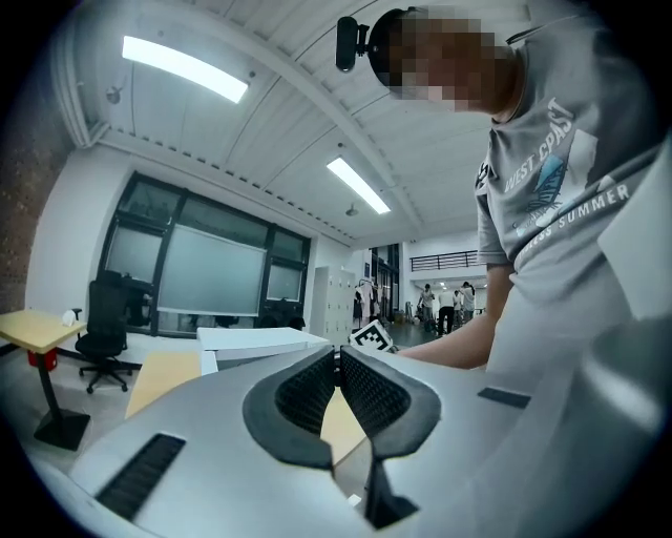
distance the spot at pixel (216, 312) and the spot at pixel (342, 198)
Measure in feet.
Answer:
Around 9.7 feet.
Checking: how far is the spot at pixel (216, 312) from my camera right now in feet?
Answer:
Around 7.3 feet.
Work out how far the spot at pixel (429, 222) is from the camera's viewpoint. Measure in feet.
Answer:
Around 10.3 feet.
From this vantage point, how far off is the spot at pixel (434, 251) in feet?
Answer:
Around 14.7 feet.
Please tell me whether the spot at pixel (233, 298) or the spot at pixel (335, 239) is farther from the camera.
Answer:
The spot at pixel (335, 239).
